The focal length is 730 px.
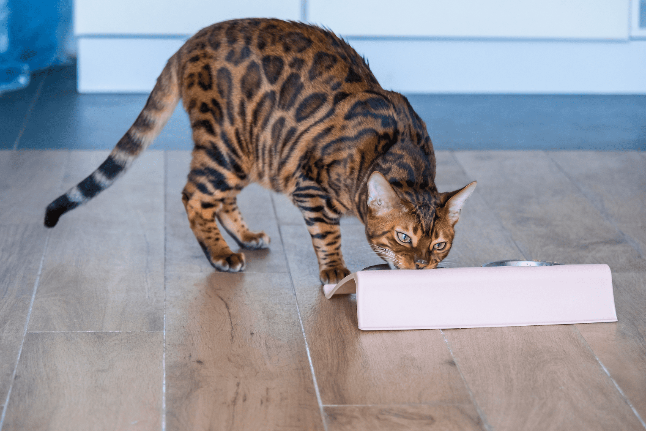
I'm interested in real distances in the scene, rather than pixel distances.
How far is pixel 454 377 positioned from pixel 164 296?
92 cm

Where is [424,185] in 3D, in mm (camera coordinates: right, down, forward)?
(298, -89, 2156)

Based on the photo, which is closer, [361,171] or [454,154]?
[361,171]

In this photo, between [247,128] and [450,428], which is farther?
[247,128]

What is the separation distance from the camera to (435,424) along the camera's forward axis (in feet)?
5.57

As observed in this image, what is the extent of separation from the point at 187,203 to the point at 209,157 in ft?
0.66

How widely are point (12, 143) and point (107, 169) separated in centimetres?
137

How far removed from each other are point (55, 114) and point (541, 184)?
255cm

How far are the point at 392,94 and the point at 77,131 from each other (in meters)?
2.04

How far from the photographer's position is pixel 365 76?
236cm

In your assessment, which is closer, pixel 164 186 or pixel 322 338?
pixel 322 338

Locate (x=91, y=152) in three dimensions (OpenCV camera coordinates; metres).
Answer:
(-1.09, -0.30, 3.46)

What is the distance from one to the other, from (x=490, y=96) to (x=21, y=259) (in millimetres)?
3154

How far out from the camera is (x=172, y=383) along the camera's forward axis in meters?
1.82

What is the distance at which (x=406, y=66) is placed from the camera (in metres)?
4.54

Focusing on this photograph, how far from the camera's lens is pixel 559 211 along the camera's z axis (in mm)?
3009

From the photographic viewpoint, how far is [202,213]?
2464 millimetres

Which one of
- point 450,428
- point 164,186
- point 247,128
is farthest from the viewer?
point 164,186

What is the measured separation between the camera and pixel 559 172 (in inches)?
135

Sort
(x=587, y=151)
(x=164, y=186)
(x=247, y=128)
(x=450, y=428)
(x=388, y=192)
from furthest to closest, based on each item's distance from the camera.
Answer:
(x=587, y=151) → (x=164, y=186) → (x=247, y=128) → (x=388, y=192) → (x=450, y=428)

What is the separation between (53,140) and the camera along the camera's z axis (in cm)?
361

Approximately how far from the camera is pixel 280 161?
2362 mm

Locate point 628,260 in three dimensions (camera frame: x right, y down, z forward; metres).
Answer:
(1.08, 0.16, 2.58)
